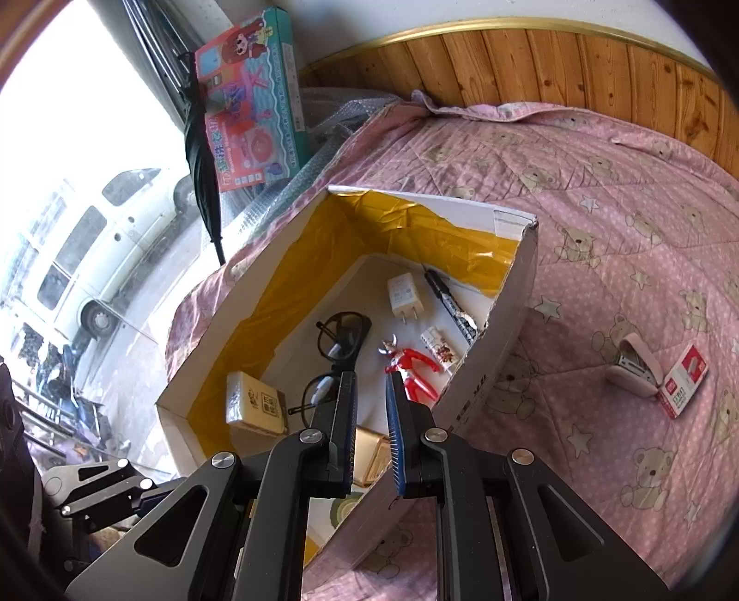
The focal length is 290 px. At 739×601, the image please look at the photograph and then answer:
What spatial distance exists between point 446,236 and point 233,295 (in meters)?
0.213

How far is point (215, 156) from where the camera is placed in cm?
64.7

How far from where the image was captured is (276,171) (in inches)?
24.95

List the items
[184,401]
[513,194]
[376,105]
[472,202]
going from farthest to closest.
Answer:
1. [376,105]
2. [513,194]
3. [184,401]
4. [472,202]

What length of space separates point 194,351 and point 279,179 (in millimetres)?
562

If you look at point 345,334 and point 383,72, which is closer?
point 345,334

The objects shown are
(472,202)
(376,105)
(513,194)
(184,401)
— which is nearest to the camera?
(472,202)

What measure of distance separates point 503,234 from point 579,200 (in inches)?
8.63

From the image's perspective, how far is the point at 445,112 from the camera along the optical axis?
492 mm

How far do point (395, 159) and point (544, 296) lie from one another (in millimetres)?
364

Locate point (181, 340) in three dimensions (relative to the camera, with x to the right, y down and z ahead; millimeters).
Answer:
(-359, 66, 467)

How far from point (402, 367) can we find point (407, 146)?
1.427ft

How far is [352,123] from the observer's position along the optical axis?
1.806 feet

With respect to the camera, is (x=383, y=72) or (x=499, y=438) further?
(x=383, y=72)

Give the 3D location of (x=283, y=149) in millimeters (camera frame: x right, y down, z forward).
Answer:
(-201, -381, 594)

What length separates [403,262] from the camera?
0.332 m

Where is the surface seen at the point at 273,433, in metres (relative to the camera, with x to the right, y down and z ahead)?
(-0.100, 0.136, 0.273)

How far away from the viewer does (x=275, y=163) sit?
622 millimetres

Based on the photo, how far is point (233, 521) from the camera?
0.052m

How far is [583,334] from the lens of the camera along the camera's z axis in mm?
212

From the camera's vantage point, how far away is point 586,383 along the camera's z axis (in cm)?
18.9

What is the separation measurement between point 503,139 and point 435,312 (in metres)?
0.356

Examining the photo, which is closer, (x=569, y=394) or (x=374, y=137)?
(x=569, y=394)
